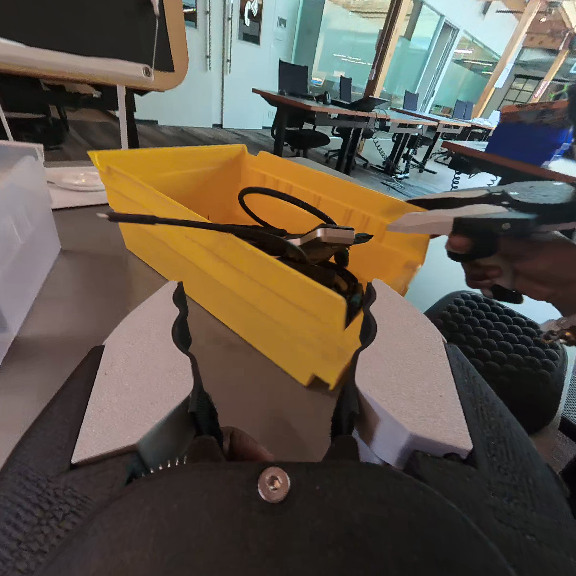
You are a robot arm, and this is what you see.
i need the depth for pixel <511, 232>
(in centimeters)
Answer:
The distance between the lens and pixel <511, 232> is 22.8cm.
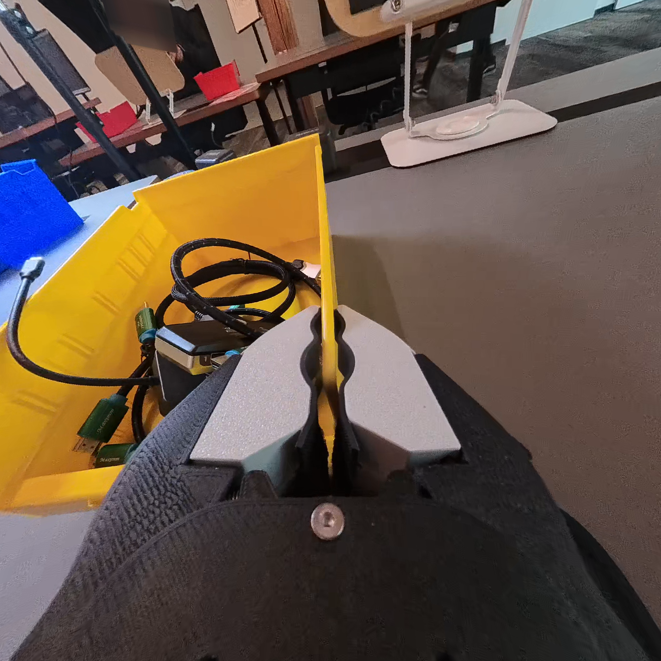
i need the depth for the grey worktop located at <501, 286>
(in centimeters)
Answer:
The distance between the lens and the grey worktop located at <501, 286> is 22.9cm.
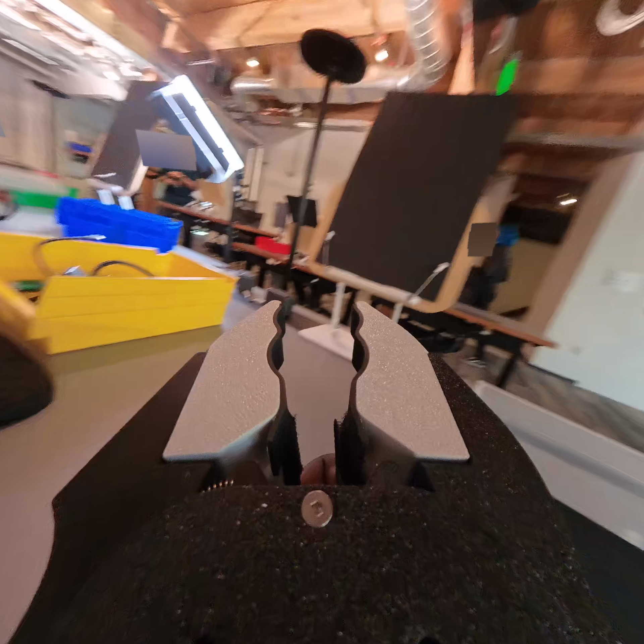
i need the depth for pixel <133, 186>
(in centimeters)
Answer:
The distance between the lens and pixel <133, 186> is 99.1cm.
